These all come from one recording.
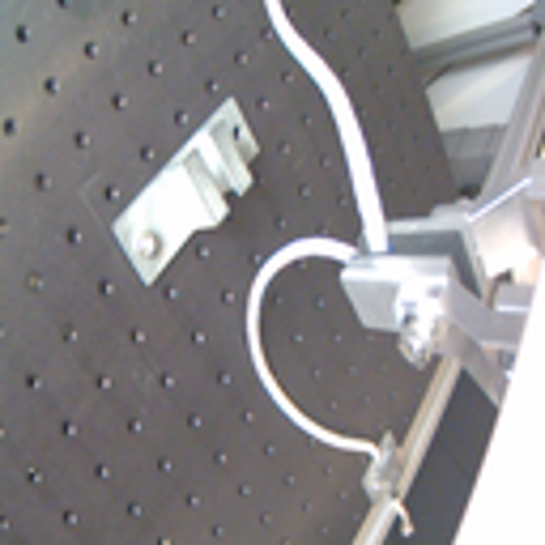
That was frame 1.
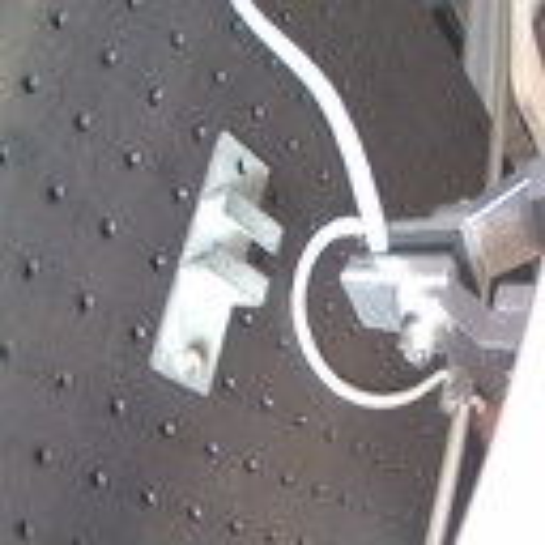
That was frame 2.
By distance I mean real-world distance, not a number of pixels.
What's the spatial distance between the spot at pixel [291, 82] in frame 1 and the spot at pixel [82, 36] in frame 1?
13.1 centimetres

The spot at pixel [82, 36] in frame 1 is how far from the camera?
20.1 centimetres

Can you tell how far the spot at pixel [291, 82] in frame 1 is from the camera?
27.8 centimetres

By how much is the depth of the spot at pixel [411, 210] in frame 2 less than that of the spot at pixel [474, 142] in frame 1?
38.8 centimetres

